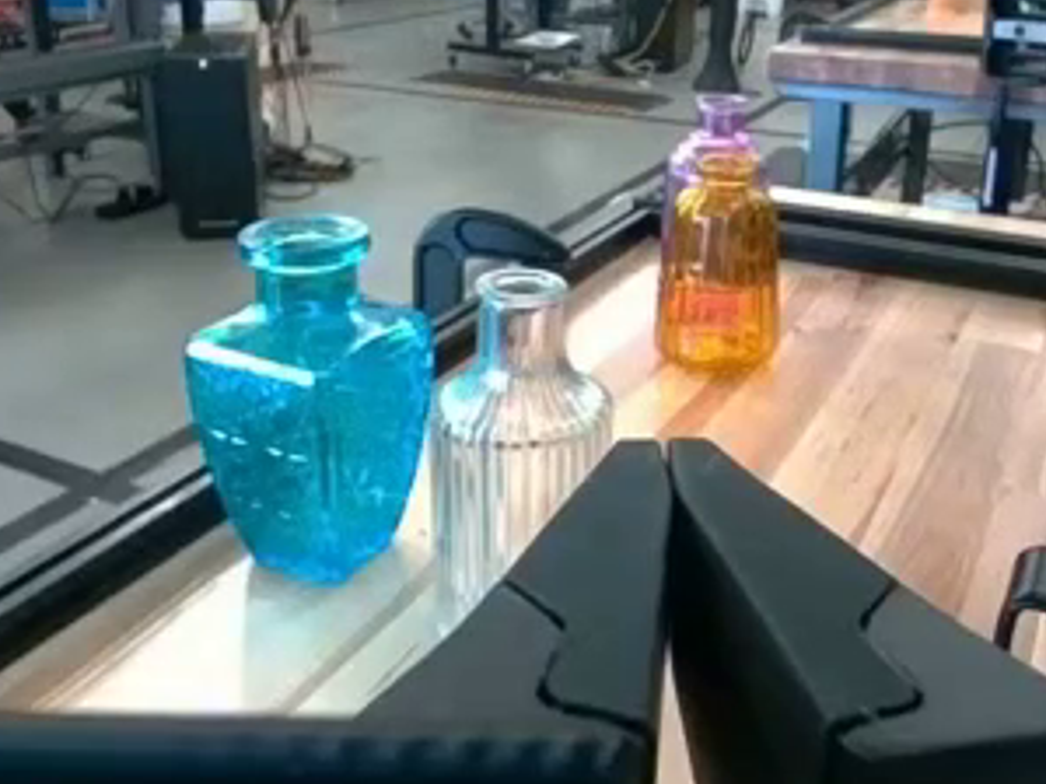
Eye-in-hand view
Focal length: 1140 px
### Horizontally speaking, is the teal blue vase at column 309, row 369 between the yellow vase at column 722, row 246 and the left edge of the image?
Yes

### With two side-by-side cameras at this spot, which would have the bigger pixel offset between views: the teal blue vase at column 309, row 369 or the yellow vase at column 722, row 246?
The teal blue vase

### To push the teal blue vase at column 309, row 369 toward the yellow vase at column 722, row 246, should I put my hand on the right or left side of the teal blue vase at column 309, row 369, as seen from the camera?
Left

